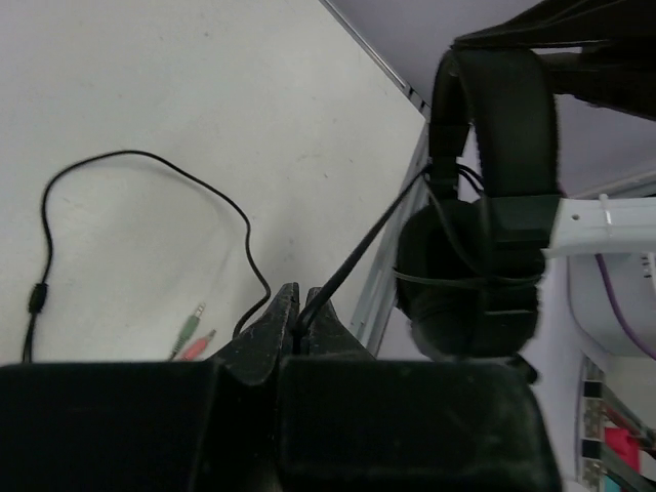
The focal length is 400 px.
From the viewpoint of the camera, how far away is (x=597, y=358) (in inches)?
31.87

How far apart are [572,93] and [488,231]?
0.269 ft

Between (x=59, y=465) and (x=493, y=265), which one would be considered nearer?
(x=59, y=465)

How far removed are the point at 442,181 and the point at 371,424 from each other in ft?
0.933

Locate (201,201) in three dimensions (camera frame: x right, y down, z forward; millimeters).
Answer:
(-111, -45, 375)

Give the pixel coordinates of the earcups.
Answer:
(466,272)

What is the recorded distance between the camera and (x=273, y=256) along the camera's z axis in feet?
1.340

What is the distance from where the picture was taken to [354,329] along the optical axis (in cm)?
45.2

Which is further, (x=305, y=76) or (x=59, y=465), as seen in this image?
(x=305, y=76)

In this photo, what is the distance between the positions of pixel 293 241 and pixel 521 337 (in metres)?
0.257

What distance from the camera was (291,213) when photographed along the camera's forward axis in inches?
17.09

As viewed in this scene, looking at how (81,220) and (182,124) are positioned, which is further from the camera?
(182,124)

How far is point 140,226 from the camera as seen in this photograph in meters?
0.337

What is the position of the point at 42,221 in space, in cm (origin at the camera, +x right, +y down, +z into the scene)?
(-20.6, -2.1, 29.5)

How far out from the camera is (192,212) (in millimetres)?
367

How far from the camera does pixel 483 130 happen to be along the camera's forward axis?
17.3cm

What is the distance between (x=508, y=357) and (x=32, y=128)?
0.371 m

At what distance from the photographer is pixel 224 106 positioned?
41.4 centimetres
